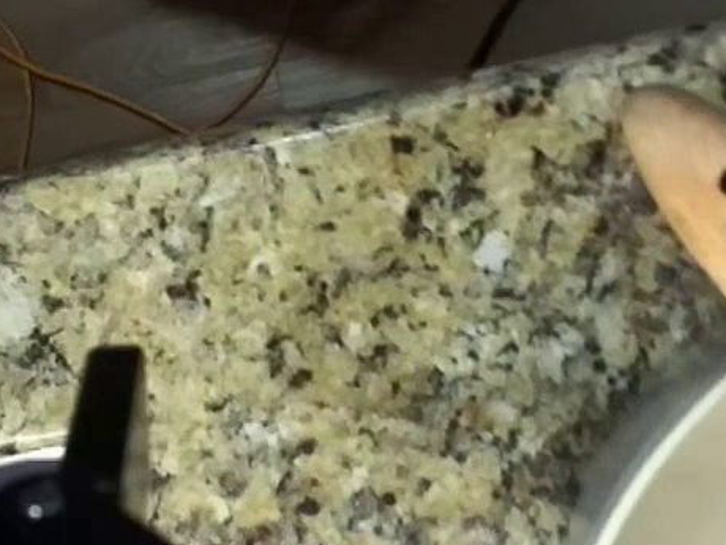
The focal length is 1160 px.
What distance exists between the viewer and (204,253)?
14.99 inches

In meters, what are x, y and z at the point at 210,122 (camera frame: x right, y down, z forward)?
(-0.164, -0.160, 1.223)

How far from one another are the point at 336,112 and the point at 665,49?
0.10m

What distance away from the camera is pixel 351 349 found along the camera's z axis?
38.0cm

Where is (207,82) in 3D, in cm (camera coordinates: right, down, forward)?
(-16.7, -20.2, 122.3)

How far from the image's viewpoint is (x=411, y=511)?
14.97 inches

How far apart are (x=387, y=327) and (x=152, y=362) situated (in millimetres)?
79

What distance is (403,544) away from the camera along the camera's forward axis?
14.98 inches

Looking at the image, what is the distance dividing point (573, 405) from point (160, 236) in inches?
5.70

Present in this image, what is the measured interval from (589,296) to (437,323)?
48 mm

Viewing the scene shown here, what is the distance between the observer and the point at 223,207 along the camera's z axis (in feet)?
1.25

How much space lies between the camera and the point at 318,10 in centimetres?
121.5

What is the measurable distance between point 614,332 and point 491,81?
8.9cm

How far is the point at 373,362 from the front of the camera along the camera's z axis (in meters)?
0.38

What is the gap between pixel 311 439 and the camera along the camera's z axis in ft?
1.25

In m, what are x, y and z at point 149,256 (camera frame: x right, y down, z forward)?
(-0.072, -0.005, 0.382)

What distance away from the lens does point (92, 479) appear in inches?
4.81

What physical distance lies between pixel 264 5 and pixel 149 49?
0.13m
